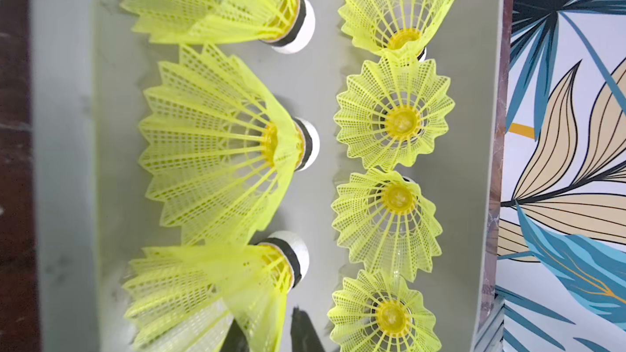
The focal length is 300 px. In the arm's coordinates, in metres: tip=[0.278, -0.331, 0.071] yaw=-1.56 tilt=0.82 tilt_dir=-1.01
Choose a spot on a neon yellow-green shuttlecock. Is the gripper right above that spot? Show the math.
Neon yellow-green shuttlecock: pixel (383, 334)
Where the gripper would land: (270, 323)
Offset right in the picture: about 0.141 m
Offset up in the picture: about -0.083 m
Picture right, in the arm's axes = (cos(yaw), sin(yaw)) = (cos(-1.56), sin(-1.56)) = (0.011, -1.000)
Picture up, in the arm's axes = (-sin(yaw), cos(yaw)) = (1.000, 0.011)
Move = offset right * picture right + offset up * picture up = 0.141 * (0.011, -1.000) + (-0.083) * (1.000, 0.011) = (-0.081, -0.142) m
New position = tip + move = (0.278, -0.331) + (-0.081, -0.142) = (0.197, -0.473) m
Distance to move = sqrt((-0.081)^2 + (-0.142)^2) = 0.163 m
Lined up (within 0.02 m)? 0.163 >= 0.02, so no
